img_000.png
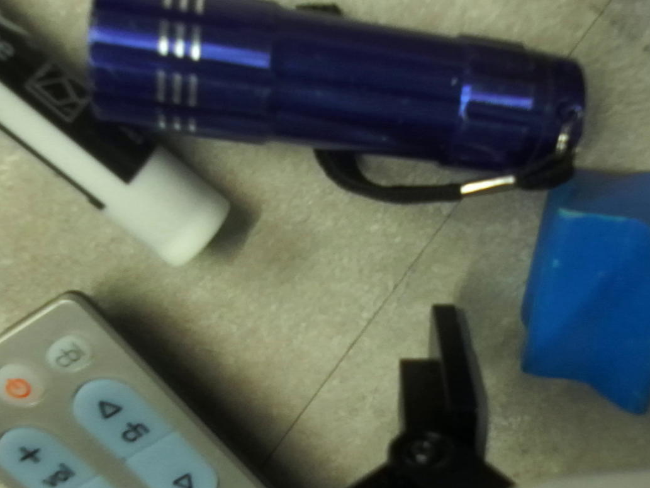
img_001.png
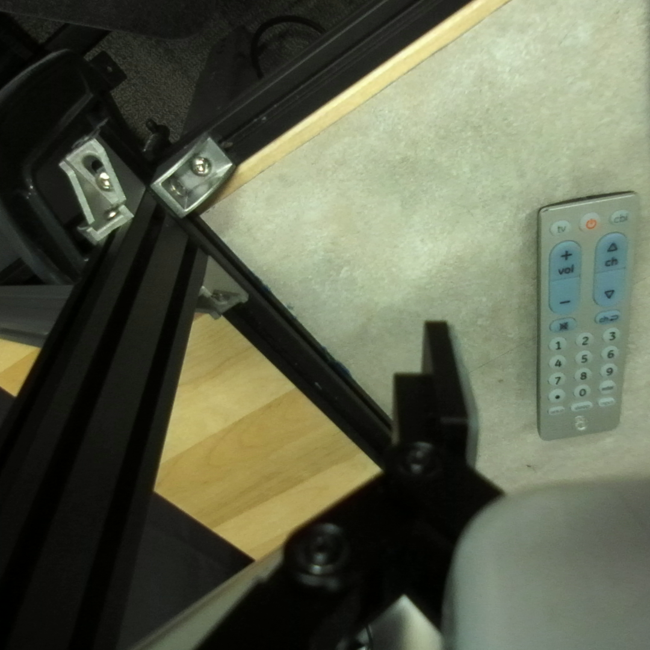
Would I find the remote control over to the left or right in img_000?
left

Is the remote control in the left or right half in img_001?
right

